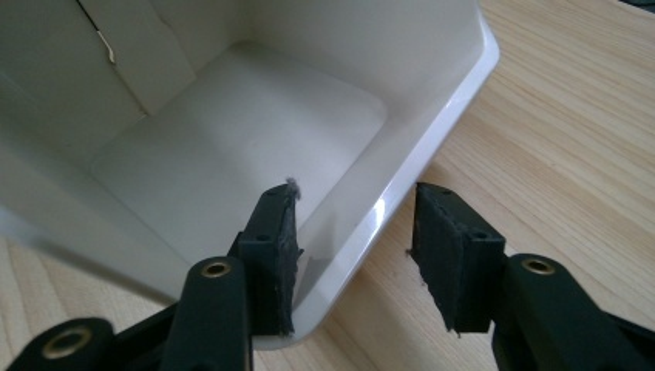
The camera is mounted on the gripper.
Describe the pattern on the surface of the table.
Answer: Light wood grain
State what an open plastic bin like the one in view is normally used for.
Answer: Storing or holding items
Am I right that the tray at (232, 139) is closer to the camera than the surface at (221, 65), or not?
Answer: yes
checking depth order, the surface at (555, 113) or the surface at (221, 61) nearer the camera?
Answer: the surface at (555, 113)
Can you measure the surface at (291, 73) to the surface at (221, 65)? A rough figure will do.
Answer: 49 mm
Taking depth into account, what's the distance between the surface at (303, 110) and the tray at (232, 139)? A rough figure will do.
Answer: 45 mm
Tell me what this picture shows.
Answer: Two black gripper fingers are positioned on either side of the rim of an empty, pale plastic bin on a wooden surface.
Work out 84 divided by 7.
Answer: 12
